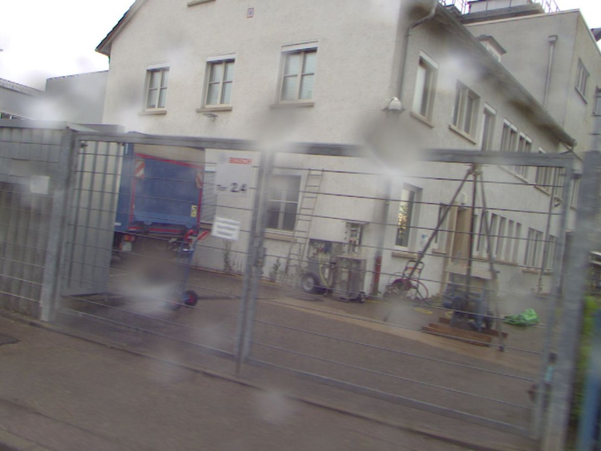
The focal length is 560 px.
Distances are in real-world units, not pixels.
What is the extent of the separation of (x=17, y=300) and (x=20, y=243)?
0.68 m

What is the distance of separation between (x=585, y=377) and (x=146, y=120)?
15854mm

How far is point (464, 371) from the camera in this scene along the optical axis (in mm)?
6945

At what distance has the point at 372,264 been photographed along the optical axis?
43.4 ft

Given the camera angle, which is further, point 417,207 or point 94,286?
point 417,207

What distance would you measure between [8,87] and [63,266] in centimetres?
5824

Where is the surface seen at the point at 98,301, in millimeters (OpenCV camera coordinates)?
(-2716, 980, 7279)

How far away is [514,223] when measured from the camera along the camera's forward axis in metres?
22.1

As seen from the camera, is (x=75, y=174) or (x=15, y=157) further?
(x=15, y=157)

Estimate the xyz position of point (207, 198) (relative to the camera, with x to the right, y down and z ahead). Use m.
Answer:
(-2.73, -0.76, 16.21)

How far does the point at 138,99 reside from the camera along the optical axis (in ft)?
60.2

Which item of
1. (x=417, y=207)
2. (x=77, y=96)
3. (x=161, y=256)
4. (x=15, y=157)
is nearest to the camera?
(x=15, y=157)

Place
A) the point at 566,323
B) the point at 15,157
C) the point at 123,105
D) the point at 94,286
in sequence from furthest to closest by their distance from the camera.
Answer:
the point at 123,105 → the point at 15,157 → the point at 94,286 → the point at 566,323

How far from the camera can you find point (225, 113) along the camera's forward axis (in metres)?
16.0

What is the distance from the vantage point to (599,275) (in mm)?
4690

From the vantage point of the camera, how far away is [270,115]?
1508 cm

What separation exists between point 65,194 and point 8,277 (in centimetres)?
137

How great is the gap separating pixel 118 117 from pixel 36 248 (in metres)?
13.4

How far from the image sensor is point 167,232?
13291mm

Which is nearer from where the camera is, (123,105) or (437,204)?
(437,204)

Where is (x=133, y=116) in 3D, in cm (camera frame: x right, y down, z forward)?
(-563, -351, 1845)

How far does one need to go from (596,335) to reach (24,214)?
6052 millimetres

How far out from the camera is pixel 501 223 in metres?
20.9
